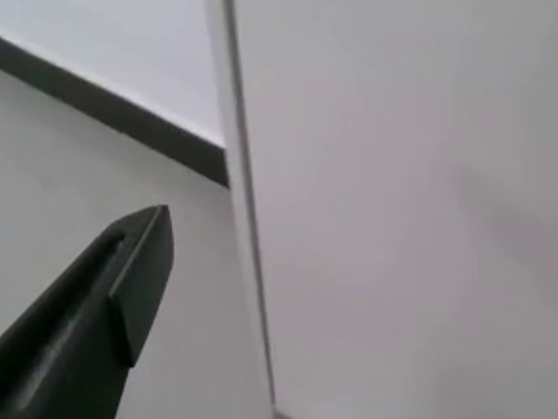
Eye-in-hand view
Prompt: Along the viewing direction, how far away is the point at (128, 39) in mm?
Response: 821 millimetres

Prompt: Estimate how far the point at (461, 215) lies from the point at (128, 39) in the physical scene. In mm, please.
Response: 654 millimetres

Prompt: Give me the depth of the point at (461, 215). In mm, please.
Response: 260 millimetres

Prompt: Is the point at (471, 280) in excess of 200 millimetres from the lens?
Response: Yes

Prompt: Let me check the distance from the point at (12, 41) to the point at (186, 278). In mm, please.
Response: 467 millimetres

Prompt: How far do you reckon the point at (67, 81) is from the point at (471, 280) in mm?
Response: 814 millimetres

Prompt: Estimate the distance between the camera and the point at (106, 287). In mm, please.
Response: 103 millimetres

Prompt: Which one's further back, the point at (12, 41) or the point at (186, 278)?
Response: The point at (12, 41)

